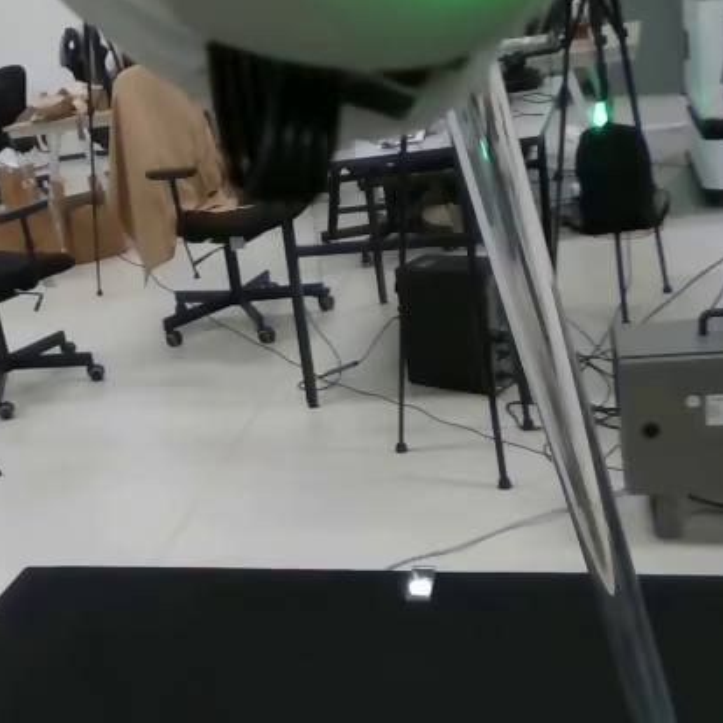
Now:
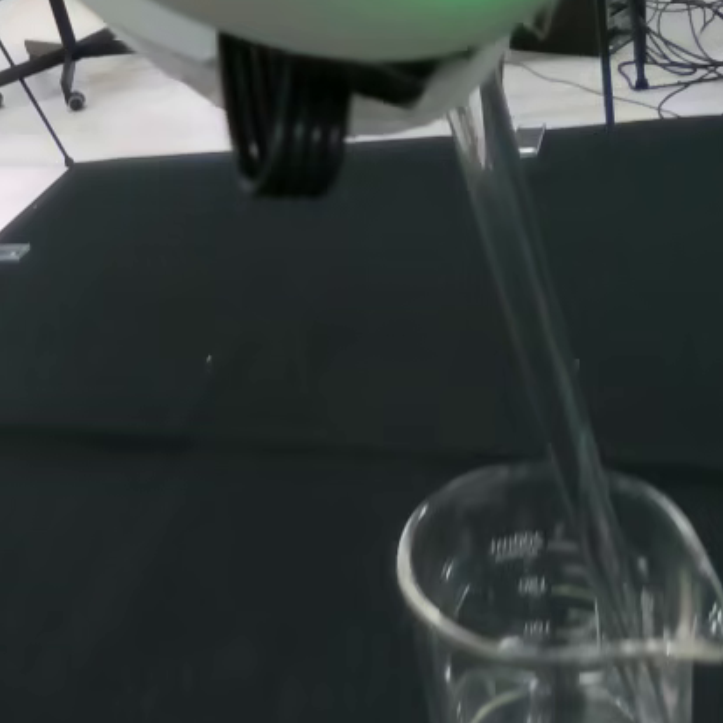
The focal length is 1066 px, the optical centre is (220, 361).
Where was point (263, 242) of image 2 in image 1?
[195, 678]
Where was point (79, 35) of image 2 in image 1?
[13, 348]
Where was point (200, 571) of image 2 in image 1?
out of view
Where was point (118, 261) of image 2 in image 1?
[64, 690]
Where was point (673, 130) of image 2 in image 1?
[536, 587]
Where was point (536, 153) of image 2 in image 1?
[426, 599]
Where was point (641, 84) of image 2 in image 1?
[527, 425]
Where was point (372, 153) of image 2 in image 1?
[288, 584]
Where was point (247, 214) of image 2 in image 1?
[181, 644]
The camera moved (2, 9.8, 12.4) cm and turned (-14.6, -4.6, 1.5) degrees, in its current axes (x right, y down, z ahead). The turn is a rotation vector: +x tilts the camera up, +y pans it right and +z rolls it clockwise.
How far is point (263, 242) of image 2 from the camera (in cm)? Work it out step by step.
In image 1: (195, 678)
Lens distortion: small
With the camera's turn undone = (195, 678) rotated by (14.6, 4.6, -1.5) degrees = (285, 397)
Disparity in y = 397 - 242 = 155 px
Pixels from centre = 397 - 361 = 36 px
Depth = (focal length * move down - pixels from centre * move ahead) / disparity = (1066 * 9.8 - 36 * 12.4) / 155 = (10446.8 - 446.4) / 155 = 10000.4 / 155 = 64.5 cm
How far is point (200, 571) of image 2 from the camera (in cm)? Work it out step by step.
In image 1: out of view, so can't triangulate
Depth by eye: about 41.7 cm
